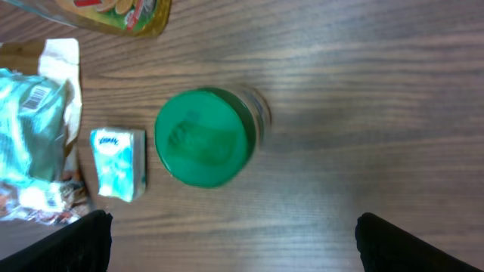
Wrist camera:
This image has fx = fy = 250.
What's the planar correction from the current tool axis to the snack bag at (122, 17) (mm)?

left by 92 mm / up by 76 mm

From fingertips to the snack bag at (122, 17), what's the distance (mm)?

roughly 180 mm

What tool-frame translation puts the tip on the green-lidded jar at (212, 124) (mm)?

left by 17 mm / up by 13 mm / forward by 70 mm

